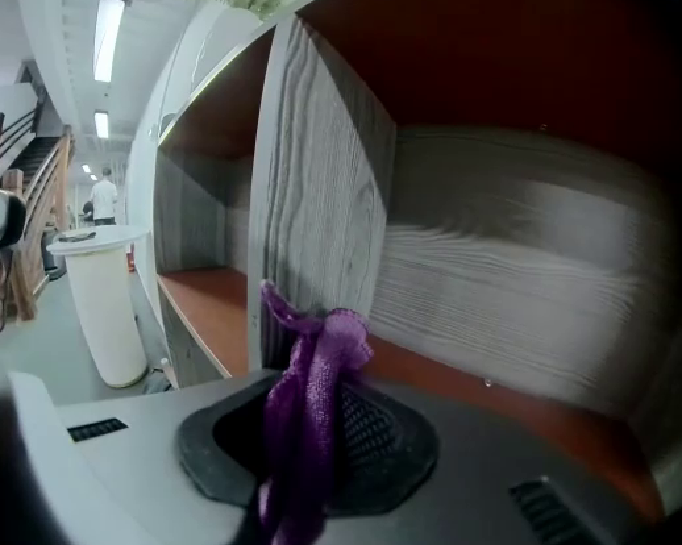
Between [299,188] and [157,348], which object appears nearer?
[299,188]

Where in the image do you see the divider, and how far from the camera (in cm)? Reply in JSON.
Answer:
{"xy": [312, 192], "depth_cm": 8.8}

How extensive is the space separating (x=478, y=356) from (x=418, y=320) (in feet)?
0.209

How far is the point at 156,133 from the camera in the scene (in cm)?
67.7

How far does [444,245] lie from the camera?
0.164 metres

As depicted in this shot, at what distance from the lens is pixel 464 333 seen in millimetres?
161

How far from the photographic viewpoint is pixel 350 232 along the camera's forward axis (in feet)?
0.419

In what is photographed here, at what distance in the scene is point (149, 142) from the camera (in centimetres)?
79.4

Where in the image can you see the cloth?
[308,378]

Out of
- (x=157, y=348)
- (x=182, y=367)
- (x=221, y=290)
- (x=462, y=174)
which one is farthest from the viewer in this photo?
(x=157, y=348)

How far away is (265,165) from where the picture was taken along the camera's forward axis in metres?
0.066

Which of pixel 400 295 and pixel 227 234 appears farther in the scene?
pixel 227 234

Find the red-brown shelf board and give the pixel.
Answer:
(508, 398)

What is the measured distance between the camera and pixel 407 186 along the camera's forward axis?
17.1cm

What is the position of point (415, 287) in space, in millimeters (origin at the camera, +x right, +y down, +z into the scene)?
(69, 14, 182)

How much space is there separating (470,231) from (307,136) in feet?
0.472

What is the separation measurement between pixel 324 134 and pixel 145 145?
6.028 ft

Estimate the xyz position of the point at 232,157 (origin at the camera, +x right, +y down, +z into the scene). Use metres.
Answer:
(-0.179, -0.196, 0.275)

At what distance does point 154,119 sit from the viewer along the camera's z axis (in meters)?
0.731

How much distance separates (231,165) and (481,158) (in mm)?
365
